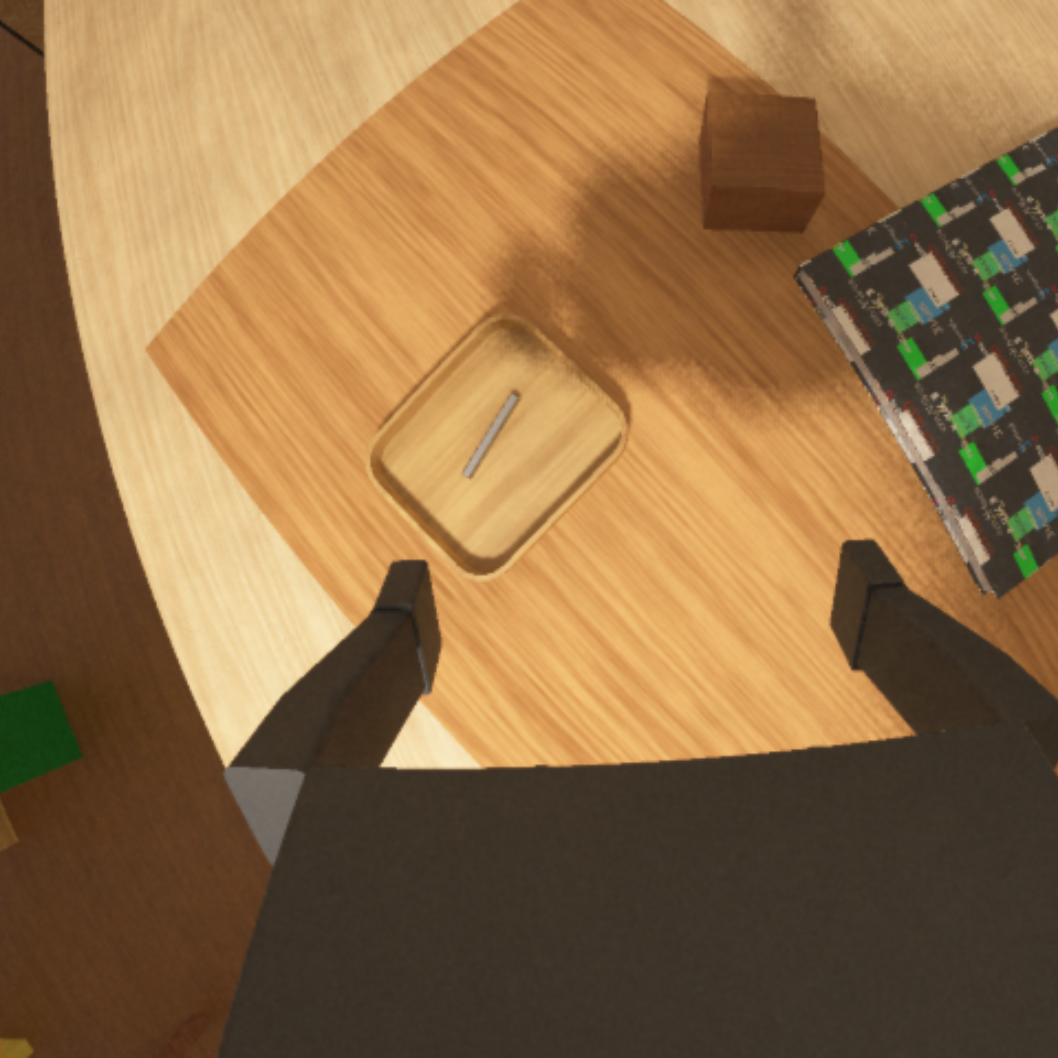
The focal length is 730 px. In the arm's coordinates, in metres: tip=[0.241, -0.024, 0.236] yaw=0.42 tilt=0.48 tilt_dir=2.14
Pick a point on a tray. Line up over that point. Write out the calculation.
Tray: pixel (519, 463)
Going straight down, the gripper lands at: (640, 554)
Gap right in the image: about -0.048 m
Gap up in the image: about 0.040 m
Image right, in the arm's axes = (cos(yaw), sin(yaw)) = (cos(0.42), sin(0.42)) = (0.913, 0.408)
Image up, in the arm's axes = (-sin(yaw), cos(yaw)) = (-0.408, 0.913)
Move = gap right * image right + gap up * image up = -0.048 * (0.913, 0.408) + 0.040 * (-0.408, 0.913) = (-0.060, 0.017) m
Goal = tip + move = (0.241, -0.024) + (-0.060, 0.017) = (0.181, -0.007) m
Length of the move = sqrt((-0.060)^2 + 0.017^2) = 0.062 m
Lined up to begin with (within 0.02 m)? 0.062 >= 0.02, so no
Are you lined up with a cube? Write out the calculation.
Cube: pixel (759, 162)
Going straight down, the gripper lands at: (640, 554)
Gap right in the image: about 0.053 m
Gap up in the image: about 0.150 m
Image right, in the arm's axes = (cos(yaw), sin(yaw)) = (cos(0.42), sin(0.42)) = (0.913, 0.408)
Image up, in the arm's axes = (-sin(yaw), cos(yaw)) = (-0.408, 0.913)
Move = gap right * image right + gap up * image up = 0.053 * (0.913, 0.408) + 0.150 * (-0.408, 0.913) = (-0.013, 0.159) m
Goal = tip + move = (0.241, -0.024) + (-0.013, 0.159) = (0.228, 0.135) m
Length of the move = sqrt((-0.013)^2 + 0.159^2) = 0.160 m
Lined up (within 0.02 m)? 0.160 >= 0.02, so no
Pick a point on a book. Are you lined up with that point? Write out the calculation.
Book: pixel (1048, 331)
Going straight down, the gripper lands at: (640, 554)
Gap right in the image: about 0.187 m
Gap up in the image: about 0.092 m
Image right, in the arm's axes = (cos(yaw), sin(yaw)) = (cos(0.42), sin(0.42)) = (0.913, 0.408)
Image up, in the arm's axes = (-sin(yaw), cos(yaw)) = (-0.408, 0.913)
Move = gap right * image right + gap up * image up = 0.187 * (0.913, 0.408) + 0.092 * (-0.408, 0.913) = (0.133, 0.160) m
Goal = tip + move = (0.241, -0.024) + (0.133, 0.160) = (0.374, 0.136) m
Length of the move = sqrt(0.133^2 + 0.160^2) = 0.208 m
Lined up (within 0.02 m)? 0.208 >= 0.02, so no
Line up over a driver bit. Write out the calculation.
Driver bit: pixel (490, 435)
Going straight down, the gripper lands at: (640, 554)
Gap right in the image: about -0.059 m
Gap up in the image: about 0.052 m
Image right, in the arm's axes = (cos(yaw), sin(yaw)) = (cos(0.42), sin(0.42)) = (0.913, 0.408)
Image up, in the arm's axes = (-sin(yaw), cos(yaw)) = (-0.408, 0.913)
Move = gap right * image right + gap up * image up = -0.059 * (0.913, 0.408) + 0.052 * (-0.408, 0.913) = (-0.075, 0.023) m
Goal = tip + move = (0.241, -0.024) + (-0.075, 0.023) = (0.166, -0.001) m
Length of the move = sqrt((-0.075)^2 + 0.023^2) = 0.078 m
Lined up to begin with (within 0.02 m)? 0.078 >= 0.02, so no
